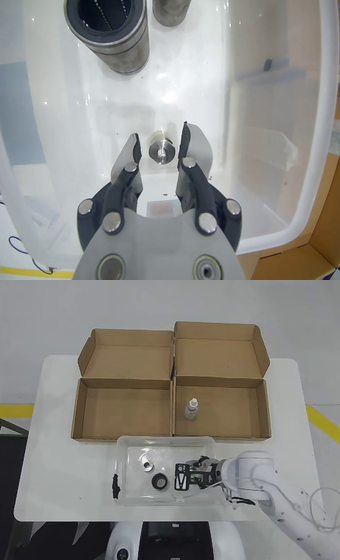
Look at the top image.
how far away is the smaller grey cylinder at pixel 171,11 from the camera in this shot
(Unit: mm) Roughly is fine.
111
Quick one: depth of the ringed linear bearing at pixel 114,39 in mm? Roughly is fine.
74
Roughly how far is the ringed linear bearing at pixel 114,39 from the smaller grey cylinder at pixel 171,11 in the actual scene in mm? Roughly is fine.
77
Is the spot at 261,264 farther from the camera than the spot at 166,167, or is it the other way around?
spot at 261,264
